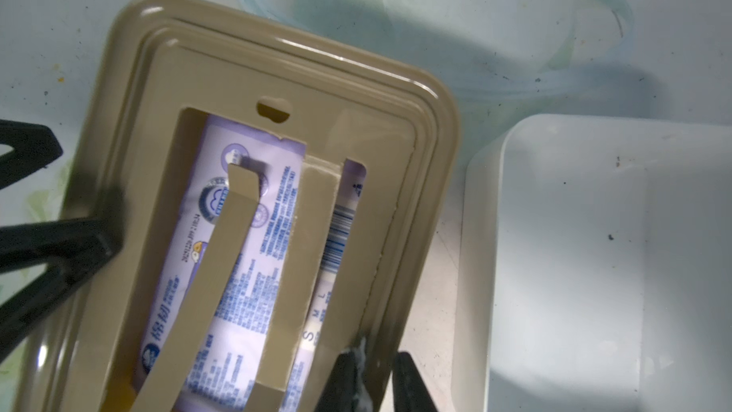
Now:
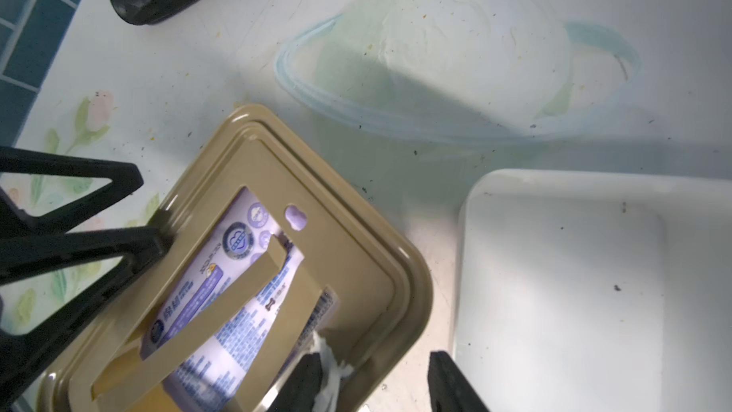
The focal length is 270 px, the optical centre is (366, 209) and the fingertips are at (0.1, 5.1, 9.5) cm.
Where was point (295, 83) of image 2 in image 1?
[268, 14]
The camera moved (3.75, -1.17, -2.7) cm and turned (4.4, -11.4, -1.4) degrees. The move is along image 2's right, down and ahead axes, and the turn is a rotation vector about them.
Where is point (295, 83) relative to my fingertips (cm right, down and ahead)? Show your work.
Match in image 1: (268, 14)
Lens distortion: small
Corrected for the turn = (268, 14) rotated by (-4.4, 11.4, 1.4) degrees = (333, 50)
Parallax in x = 333 - 295 = 38 px
Pixels from centre = 333 - 366 = -33 px
Depth = (focal length * move right - pixels from centre * move ahead) / parallax = (270 * 3.75 - (-33) * (-2.7)) / 38 = (1012.5 - 89.1) / 38 = 923.4 / 38 = 24.3 cm
Right of the camera ~ -6.4 cm
Down from the camera ~ -10.5 cm
Offset = (right, down, depth) - fingertips = (-6.4, -10.5, 24.3) - (0.1, 5.1, 9.5) = (-6.5, -15.6, 14.8) cm
Between the fingers? no
